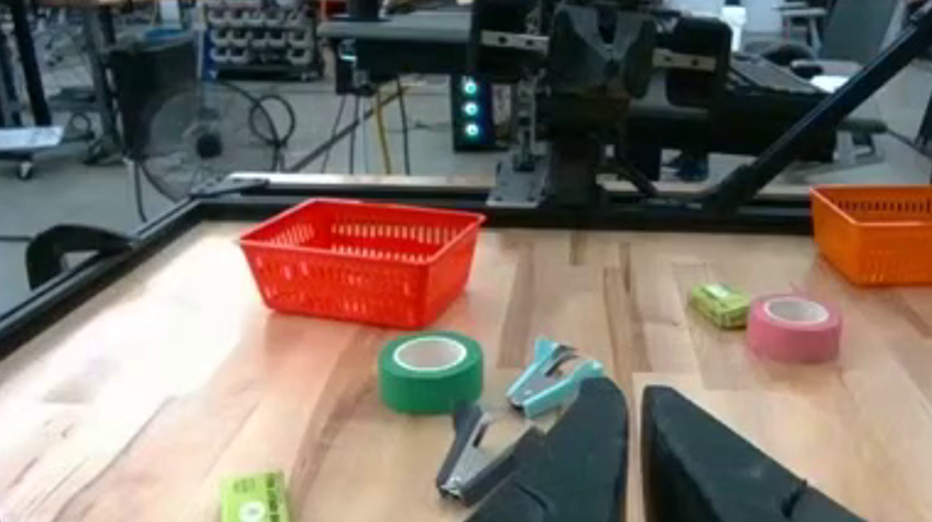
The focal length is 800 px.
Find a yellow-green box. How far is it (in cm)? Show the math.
Position in the image: (256, 518)
Edge pixels: (221, 520), (290, 520)
Apparent size = 290 - 221 = 69 px
Physical size ≈ 3.0 cm
Distance = focal length · physical size / apparent size = 800 · 3.0 / 69 = 34.8 cm
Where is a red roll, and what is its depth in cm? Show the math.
Position in the image: (795, 324)
Edge pixels: (749, 328), (840, 328)
Apparent size = 840 - 749 = 91 px
Physical size ≈ 5.8 cm
Distance = focal length · physical size / apparent size = 800 · 5.8 / 91 = 51.0 cm
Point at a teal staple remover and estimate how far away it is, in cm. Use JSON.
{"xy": [540, 393], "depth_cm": 45.1}
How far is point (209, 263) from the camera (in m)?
0.636
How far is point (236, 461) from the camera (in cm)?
40.0
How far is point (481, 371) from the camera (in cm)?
46.8
